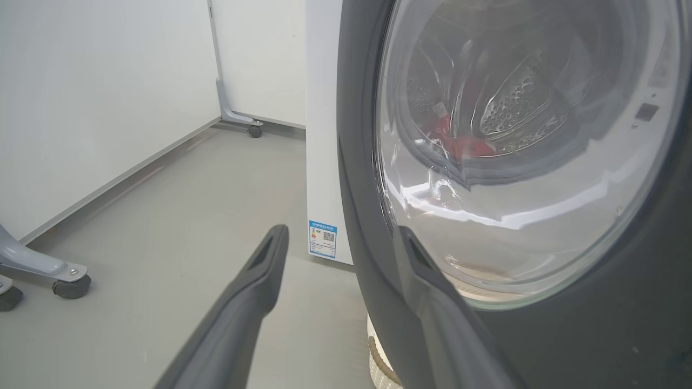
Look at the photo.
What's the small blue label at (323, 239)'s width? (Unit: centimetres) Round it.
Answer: 6
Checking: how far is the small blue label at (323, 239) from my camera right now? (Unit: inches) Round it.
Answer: 23
